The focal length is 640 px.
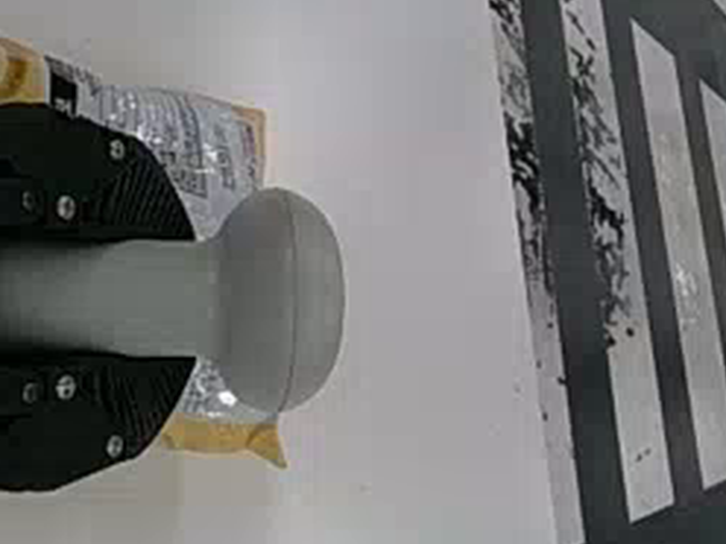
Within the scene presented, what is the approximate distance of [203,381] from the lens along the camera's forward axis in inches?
10.60

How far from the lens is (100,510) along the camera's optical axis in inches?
11.27

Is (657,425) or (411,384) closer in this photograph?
(411,384)

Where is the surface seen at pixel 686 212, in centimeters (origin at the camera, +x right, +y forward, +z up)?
(163.5, 314.0, 30.3)

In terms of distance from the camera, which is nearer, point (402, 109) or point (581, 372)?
point (402, 109)

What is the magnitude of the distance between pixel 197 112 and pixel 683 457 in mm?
2787

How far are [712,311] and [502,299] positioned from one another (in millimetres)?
3082

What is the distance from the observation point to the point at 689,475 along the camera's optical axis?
2.559m

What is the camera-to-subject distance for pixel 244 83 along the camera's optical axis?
1.283ft

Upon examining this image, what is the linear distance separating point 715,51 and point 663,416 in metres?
2.847

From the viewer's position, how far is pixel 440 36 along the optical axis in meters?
0.543

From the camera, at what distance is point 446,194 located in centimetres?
50.7

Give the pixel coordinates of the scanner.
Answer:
(276, 299)

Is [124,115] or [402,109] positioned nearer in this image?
[124,115]

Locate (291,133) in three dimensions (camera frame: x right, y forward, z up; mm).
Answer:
(-45, 408, 88)

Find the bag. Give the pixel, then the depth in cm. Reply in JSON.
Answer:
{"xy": [203, 150], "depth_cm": 28.0}

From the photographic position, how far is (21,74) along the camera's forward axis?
241 mm

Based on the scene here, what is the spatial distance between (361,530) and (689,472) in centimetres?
266.3

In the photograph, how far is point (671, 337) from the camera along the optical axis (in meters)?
2.698
